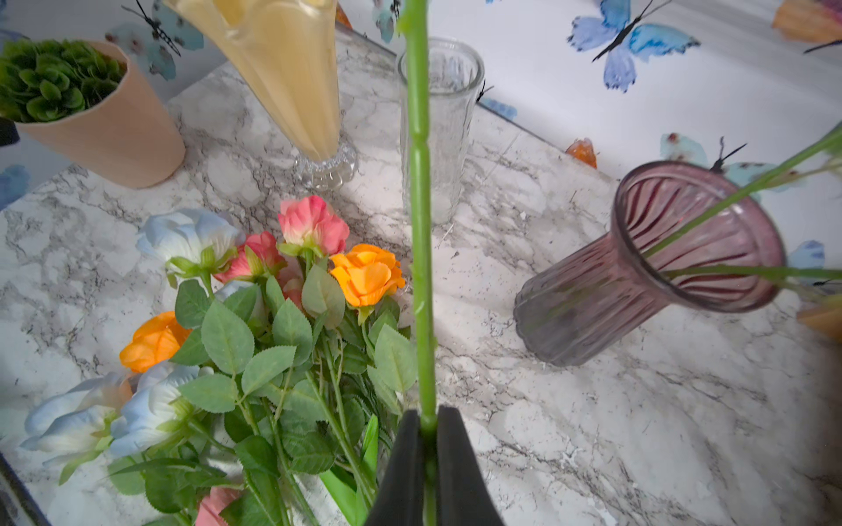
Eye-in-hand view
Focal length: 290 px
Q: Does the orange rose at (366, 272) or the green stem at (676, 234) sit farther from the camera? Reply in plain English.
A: Between the green stem at (676, 234) and the orange rose at (366, 272), the one that lies farther from the camera is the orange rose.
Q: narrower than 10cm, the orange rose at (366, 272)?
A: Yes
